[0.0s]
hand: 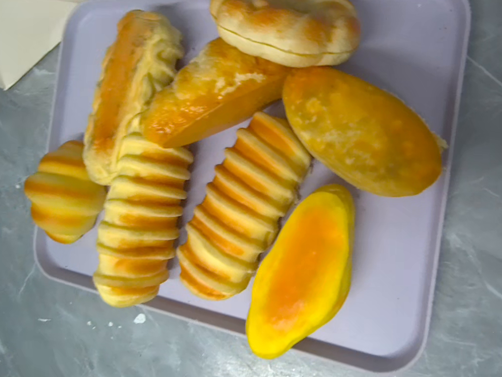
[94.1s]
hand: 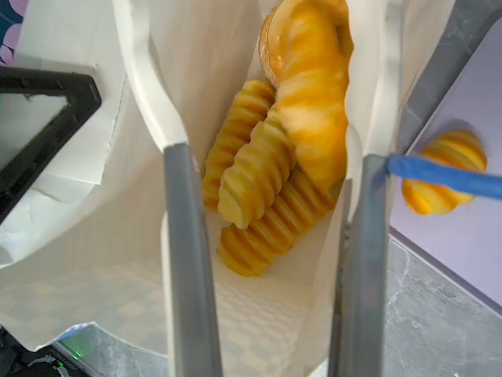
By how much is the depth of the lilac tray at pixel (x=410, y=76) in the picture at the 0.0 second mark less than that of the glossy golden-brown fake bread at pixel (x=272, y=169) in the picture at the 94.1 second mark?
41 millimeters
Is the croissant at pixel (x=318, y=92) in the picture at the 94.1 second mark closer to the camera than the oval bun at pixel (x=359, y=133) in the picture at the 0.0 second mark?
No
